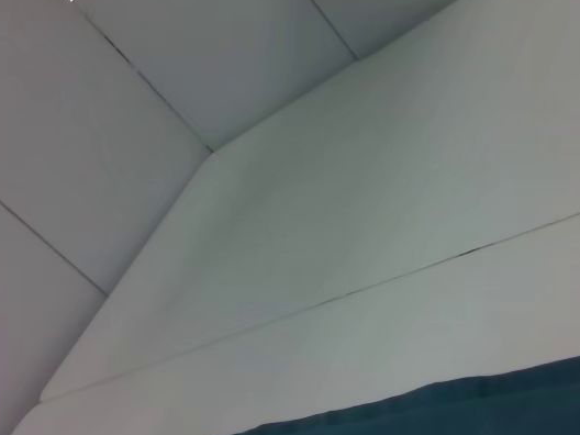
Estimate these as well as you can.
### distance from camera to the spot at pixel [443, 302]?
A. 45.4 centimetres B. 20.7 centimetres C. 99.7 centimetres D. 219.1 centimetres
A. 45.4 centimetres

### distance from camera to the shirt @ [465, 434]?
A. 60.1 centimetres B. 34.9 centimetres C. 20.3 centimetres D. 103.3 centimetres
B. 34.9 centimetres

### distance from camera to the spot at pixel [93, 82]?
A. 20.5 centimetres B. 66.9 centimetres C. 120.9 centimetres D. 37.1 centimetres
C. 120.9 centimetres

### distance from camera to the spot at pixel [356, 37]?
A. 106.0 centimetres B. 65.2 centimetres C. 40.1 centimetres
A. 106.0 centimetres

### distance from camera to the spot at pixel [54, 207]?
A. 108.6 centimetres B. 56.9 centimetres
A. 108.6 centimetres

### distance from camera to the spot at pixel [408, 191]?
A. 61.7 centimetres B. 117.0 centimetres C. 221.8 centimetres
A. 61.7 centimetres

